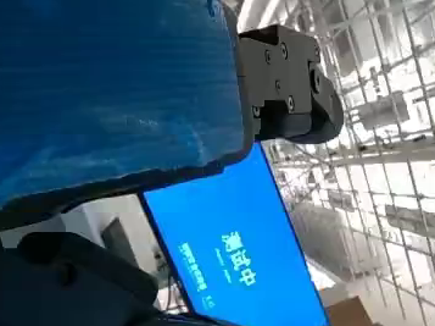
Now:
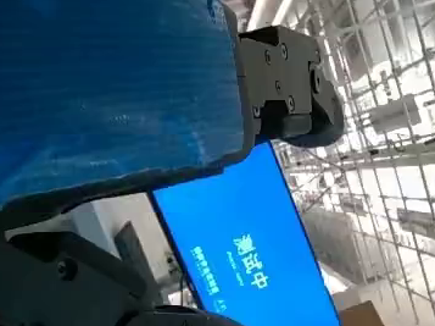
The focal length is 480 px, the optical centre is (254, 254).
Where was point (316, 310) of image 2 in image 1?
[303, 307]
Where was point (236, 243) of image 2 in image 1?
[225, 240]
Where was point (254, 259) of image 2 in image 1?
[242, 256]
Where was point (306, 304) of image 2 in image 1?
[294, 301]
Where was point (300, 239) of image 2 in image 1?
[288, 236]
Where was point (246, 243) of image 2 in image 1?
[234, 240]
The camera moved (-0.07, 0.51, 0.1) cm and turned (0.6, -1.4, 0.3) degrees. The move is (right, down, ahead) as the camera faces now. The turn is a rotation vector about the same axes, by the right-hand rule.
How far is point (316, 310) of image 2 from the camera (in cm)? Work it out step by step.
In image 1: (303, 307)
Lens distortion: small
Without the rotation = (303, 307) rotated by (-0.6, 1.4, -0.3) degrees = (315, 312)
Shift in y = 312 − 310 = 2 px, too small to triangulate
Estimated depth ≈ 132.0 cm
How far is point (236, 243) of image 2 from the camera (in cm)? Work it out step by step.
In image 1: (225, 240)
Lens distortion: small
Without the rotation = (225, 240) rotated by (-0.6, 1.4, -0.3) degrees = (237, 245)
Shift in y = 245 − 243 = 2 px, too small to triangulate
Estimated depth ≈ 127.7 cm
